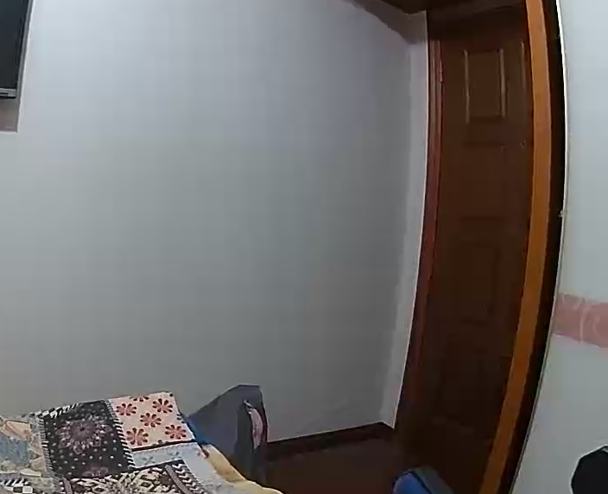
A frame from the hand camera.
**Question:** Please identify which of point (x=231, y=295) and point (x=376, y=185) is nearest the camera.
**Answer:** point (x=231, y=295)

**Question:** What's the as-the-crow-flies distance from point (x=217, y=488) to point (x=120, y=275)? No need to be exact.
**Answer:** roughly 100 cm

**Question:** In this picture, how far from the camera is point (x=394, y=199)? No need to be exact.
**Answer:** roughly 238 cm

